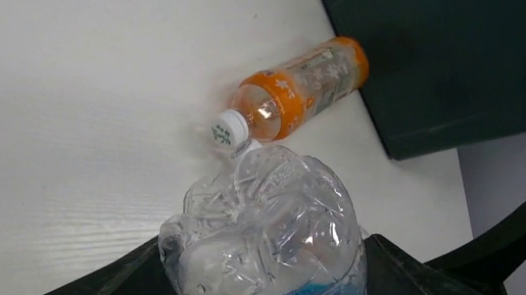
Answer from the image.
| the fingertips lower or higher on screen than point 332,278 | higher |
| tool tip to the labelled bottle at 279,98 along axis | 197 mm |
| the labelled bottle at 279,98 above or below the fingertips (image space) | above |
